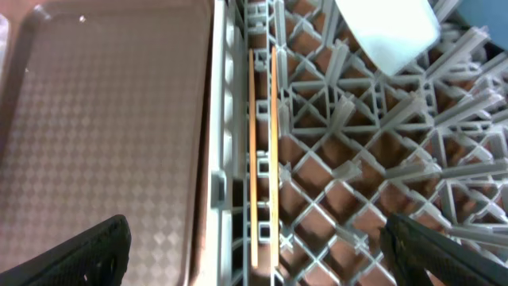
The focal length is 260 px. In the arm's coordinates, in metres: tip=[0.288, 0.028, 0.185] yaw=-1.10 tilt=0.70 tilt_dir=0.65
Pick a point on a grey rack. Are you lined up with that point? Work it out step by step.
Grey rack: pixel (341, 198)
Going straight down, the gripper lands at: (278, 220)
Gap right in the image ~ 0.066 m
Gap up in the image ~ 0.022 m
Image right, in the arm's axes = (cos(yaw), sin(yaw)) = (cos(-1.10), sin(-1.10)) = (0.454, -0.891)
Image up, in the arm's axes = (-sin(yaw), cos(yaw)) = (0.891, 0.454)
Move = gap right * image right + gap up * image up = 0.066 * (0.454, -0.891) + 0.022 * (0.891, 0.454) = (0.050, -0.049) m
Goal = tip + move = (0.288, 0.028) + (0.050, -0.049) = (0.338, -0.021) m
Length of the move = sqrt(0.050**2 + (-0.049)**2) = 0.070 m
Lined up (within 0.02 m)? 0.070 >= 0.02, so no
